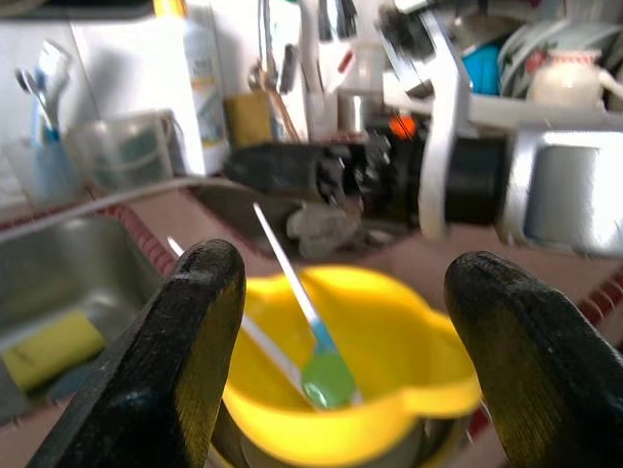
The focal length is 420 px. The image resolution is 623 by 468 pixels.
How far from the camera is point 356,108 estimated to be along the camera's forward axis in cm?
75.9

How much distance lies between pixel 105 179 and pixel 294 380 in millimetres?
416

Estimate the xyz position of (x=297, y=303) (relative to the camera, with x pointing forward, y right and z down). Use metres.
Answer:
(0.247, -0.009, 0.042)

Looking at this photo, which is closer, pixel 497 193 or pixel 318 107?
pixel 497 193

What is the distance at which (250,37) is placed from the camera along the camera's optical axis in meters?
0.668

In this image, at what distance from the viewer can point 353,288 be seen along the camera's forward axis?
25.0 centimetres

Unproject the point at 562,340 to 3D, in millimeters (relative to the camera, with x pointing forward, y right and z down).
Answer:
(64, 40, 17)

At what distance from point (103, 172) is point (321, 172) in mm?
384

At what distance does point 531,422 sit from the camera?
0.067 metres

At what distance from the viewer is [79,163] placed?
1.693 ft

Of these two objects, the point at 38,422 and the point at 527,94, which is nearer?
the point at 38,422

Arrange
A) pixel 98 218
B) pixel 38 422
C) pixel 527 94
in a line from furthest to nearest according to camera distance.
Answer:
pixel 527 94
pixel 98 218
pixel 38 422

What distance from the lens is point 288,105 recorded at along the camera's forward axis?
0.687 metres

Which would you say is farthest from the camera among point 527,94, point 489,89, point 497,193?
point 489,89

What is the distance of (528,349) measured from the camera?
0.067 meters

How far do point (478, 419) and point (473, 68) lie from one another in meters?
0.658

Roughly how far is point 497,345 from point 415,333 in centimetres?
14.5

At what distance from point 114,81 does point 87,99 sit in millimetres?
44

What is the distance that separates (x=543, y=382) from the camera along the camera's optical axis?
0.064m

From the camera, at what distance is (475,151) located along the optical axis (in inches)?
7.99

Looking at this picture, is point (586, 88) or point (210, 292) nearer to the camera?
point (210, 292)

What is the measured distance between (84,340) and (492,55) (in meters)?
0.767

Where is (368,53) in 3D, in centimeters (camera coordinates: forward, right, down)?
(75.4, 10.5, -33.3)
